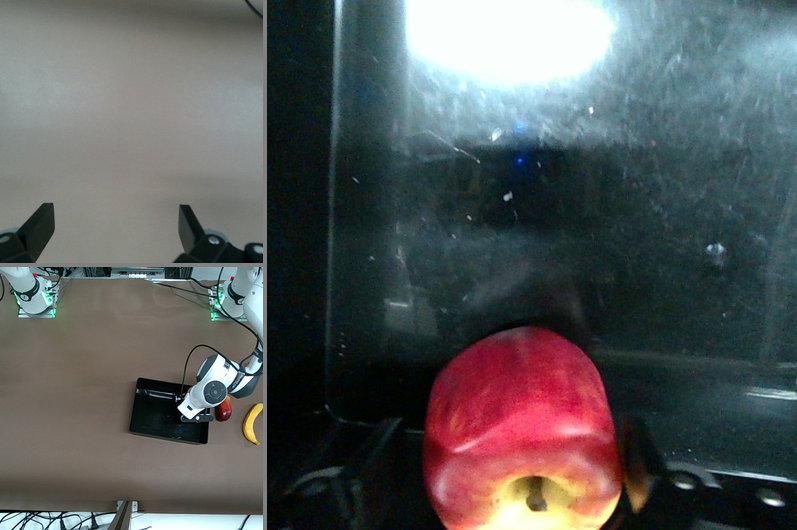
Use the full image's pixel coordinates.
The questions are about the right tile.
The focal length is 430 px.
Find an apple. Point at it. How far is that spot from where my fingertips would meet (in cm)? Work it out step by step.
Where the fingertips would meet: pixel (515, 431), depth ≈ 16.4 cm
Apple: pixel (521, 431), depth ≈ 12.4 cm
Ahead = object depth - fingertip depth = 12.4 - 16.4 = -4.0 cm
Right of the fingertips ≈ 0.4 cm
Down from the fingertips ≈ -1.5 cm
Total distance = √(ahead² + right² + down²) = √((-4.0)² + 0.4² + (-1.5)²) = 4.3 cm
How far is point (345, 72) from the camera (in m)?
0.150
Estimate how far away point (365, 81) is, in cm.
15.1
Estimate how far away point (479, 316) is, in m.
0.184
